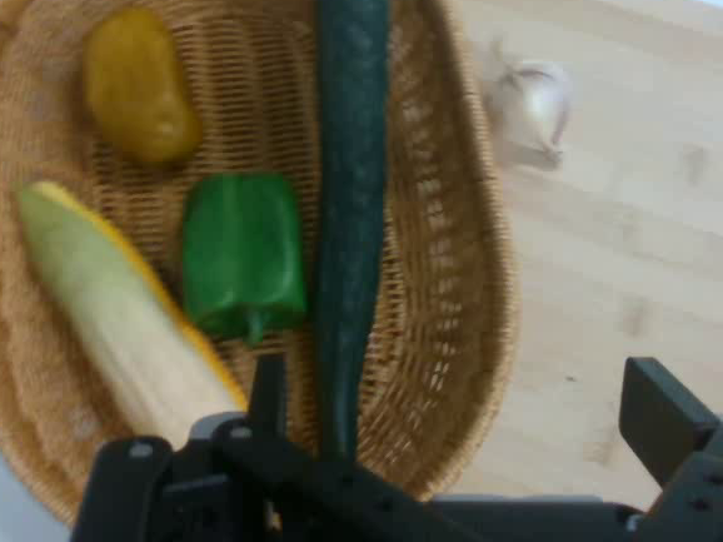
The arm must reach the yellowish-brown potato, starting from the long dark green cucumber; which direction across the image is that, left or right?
Left.
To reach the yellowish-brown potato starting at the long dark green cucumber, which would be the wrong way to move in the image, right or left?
Right.
